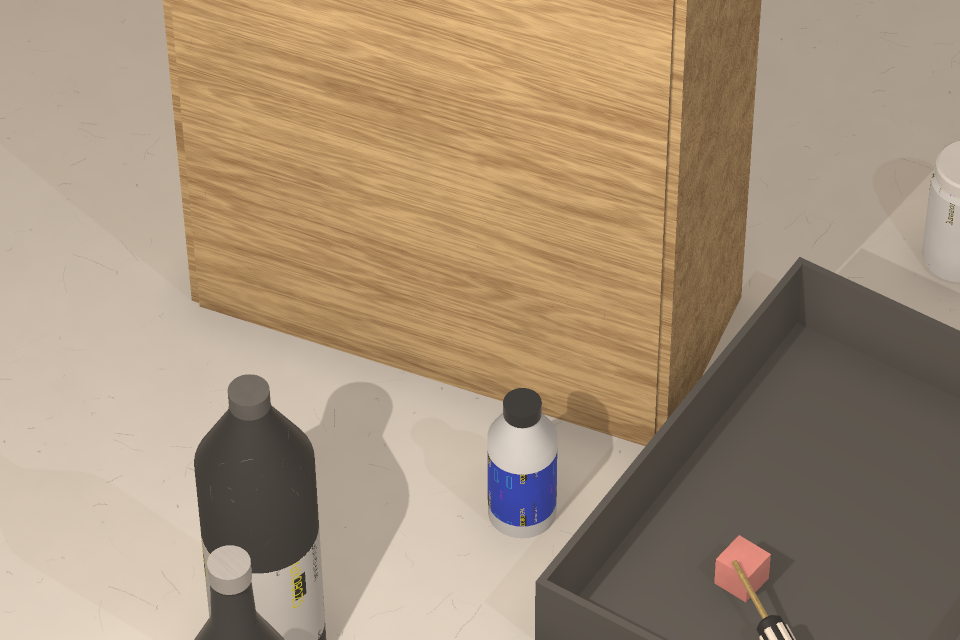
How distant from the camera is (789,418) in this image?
303.1cm

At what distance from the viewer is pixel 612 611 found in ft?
9.519

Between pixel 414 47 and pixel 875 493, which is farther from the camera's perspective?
pixel 875 493

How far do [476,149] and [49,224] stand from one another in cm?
50.5

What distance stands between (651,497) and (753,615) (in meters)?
0.134

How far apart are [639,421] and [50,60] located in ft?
2.230

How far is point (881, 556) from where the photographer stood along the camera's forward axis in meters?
2.935

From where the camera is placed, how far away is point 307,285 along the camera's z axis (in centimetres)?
304.2

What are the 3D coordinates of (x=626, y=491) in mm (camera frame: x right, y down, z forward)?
(114, 134, 2905)

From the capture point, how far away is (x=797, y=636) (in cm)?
288.4

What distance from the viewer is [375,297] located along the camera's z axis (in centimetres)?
301.8

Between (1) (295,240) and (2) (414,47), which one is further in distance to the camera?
(1) (295,240)

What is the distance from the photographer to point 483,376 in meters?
3.035

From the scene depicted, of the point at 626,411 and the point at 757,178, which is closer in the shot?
the point at 626,411

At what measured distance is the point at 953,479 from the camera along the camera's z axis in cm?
298.7

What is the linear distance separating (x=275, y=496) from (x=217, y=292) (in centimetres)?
44.9

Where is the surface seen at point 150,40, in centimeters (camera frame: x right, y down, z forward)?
(-29.5, -25.0, 333.3)
